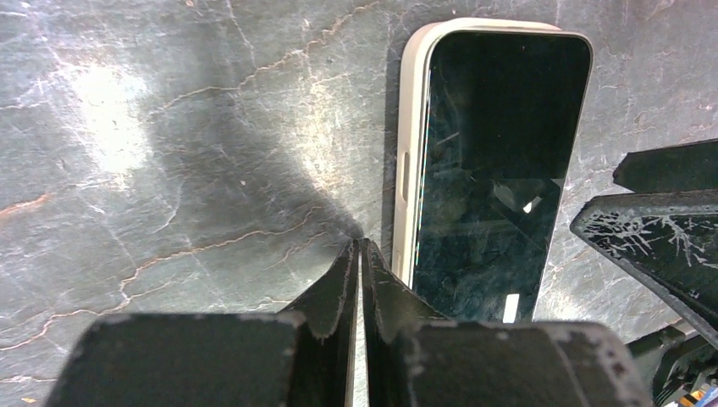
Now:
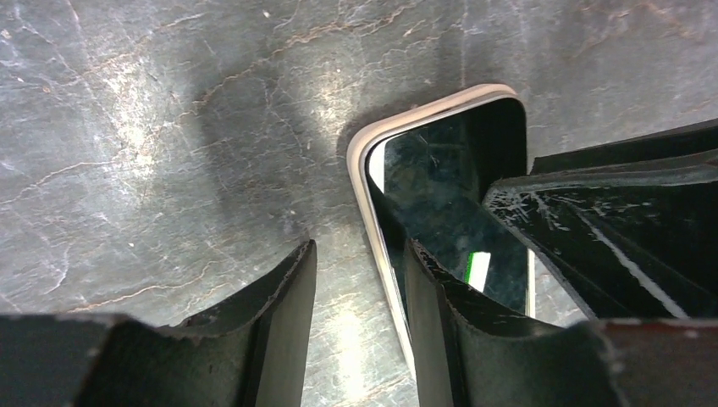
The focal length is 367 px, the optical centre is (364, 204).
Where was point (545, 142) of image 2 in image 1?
[614, 104]
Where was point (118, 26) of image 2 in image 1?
out of view
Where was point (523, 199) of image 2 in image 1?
moved
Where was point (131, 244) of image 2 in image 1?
[243, 182]
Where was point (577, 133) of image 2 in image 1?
[639, 97]
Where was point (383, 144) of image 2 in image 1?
moved
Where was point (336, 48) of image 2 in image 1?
out of view
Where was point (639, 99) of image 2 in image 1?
[693, 67]
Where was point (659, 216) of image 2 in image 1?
out of view
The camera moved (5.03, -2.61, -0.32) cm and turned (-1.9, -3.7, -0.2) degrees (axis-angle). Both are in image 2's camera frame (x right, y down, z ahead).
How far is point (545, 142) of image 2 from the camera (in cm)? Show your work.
Same point in image 1: (614, 104)
Lens distortion: small
Corrected for the turn = (614, 104) rotated by (1.9, 3.7, 0.2) degrees = (654, 87)
Parallax in x = 654 - 545 = 109 px
Pixels from centre = 654 - 364 = 290 px
Depth = (focal length * move right - pixels from centre * move ahead) / parallax = (367 * 5.03 - 290 * (-0.32)) / 109 = (1846.01 - (-92.8)) / 109 = 1938.81 / 109 = 17.8 cm
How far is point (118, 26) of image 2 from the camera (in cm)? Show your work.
Same point in image 1: out of view, so can't triangulate
Depth ~ 10.5 cm
